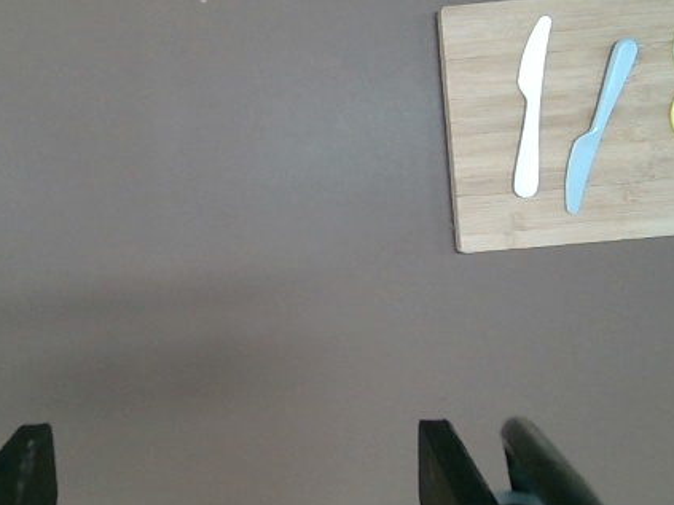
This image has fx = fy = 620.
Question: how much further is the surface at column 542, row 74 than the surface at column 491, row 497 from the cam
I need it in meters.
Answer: 0.478 m

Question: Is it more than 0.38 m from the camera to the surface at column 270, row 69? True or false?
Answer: true

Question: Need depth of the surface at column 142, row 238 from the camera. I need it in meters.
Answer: 0.599 m

